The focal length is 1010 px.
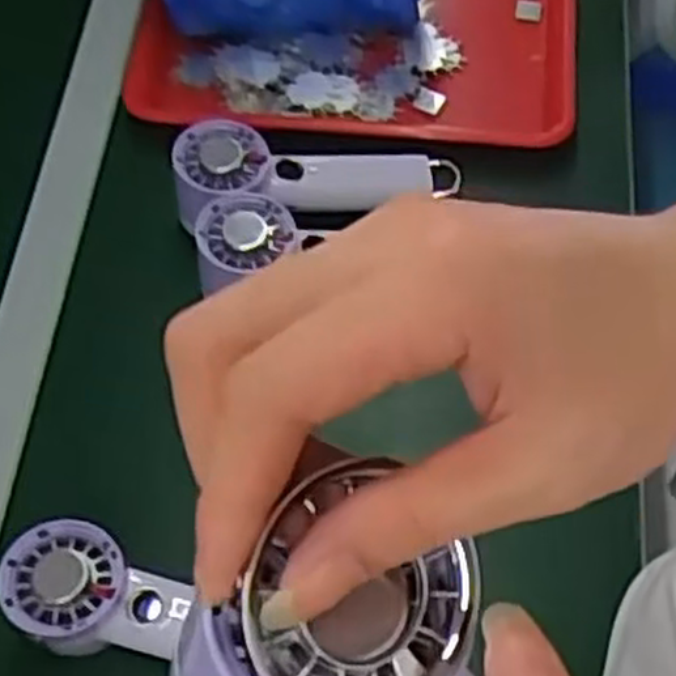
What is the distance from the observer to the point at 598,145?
1539 mm

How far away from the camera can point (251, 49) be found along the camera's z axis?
79.8 cm

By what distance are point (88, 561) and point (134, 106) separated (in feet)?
1.179

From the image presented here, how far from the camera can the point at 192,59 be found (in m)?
0.812

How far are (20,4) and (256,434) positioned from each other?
0.846 m

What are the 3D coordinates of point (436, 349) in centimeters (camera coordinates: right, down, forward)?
(1.9, 0.2, 19.0)

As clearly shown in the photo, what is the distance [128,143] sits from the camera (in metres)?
0.790

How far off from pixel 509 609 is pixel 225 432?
0.078m

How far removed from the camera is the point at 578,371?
200 millimetres

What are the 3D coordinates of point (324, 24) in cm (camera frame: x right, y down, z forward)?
(-0.7, -24.3, 81.7)

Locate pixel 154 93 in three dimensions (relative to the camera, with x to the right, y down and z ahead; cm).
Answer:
(-13.1, -18.0, 79.5)

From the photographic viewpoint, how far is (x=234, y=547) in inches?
7.91

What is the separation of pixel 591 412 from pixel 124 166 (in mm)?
638

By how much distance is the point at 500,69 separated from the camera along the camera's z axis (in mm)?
809

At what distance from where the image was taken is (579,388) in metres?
0.201

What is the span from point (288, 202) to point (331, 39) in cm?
16.6

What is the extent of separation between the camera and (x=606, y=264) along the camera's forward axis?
20.1cm
